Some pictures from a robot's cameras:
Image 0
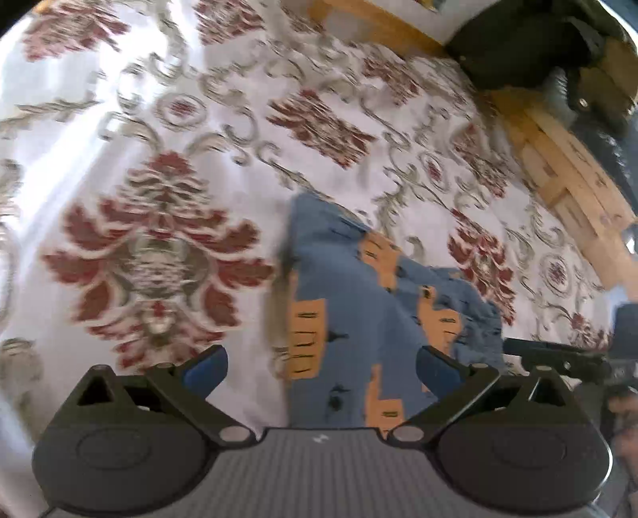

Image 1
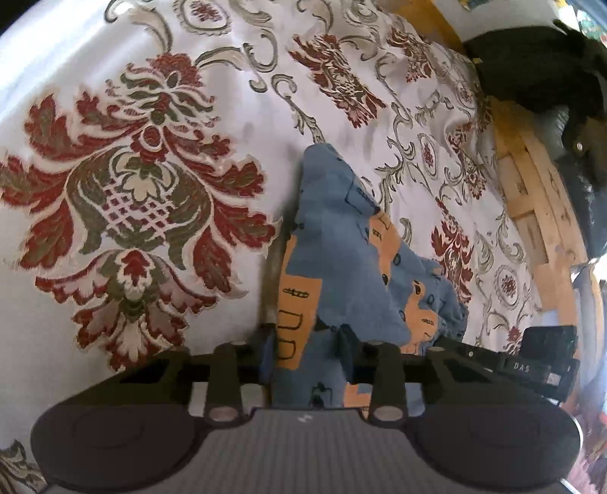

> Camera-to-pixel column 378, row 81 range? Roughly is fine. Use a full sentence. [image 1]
From the lens, pixel column 378, row 81 is about 16 in away.
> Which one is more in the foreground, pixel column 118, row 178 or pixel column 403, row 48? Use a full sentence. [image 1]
Pixel column 118, row 178 and pixel column 403, row 48 differ in depth, and the closer of them is pixel column 118, row 178.
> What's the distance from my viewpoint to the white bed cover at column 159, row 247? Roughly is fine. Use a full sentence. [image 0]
The white bed cover at column 159, row 247 is at a depth of 7 in.
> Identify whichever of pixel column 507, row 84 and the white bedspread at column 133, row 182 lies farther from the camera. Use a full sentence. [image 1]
For pixel column 507, row 84 versus the white bedspread at column 133, row 182, the deeper object is pixel column 507, row 84.
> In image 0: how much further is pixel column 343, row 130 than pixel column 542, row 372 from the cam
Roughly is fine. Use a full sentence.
The extra depth of pixel column 343, row 130 over pixel column 542, row 372 is 13 in.
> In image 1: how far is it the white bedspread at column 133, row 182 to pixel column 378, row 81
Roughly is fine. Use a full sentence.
The direct distance between the white bedspread at column 133, row 182 and pixel column 378, row 81 works out to 17 in.
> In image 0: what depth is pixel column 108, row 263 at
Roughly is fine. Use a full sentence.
The distance between the camera and pixel column 108, row 263 comes out to 6 in.
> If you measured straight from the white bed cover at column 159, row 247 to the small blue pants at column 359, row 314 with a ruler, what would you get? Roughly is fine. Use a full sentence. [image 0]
The real-world distance between the white bed cover at column 159, row 247 and the small blue pants at column 359, row 314 is approximately 6 in.
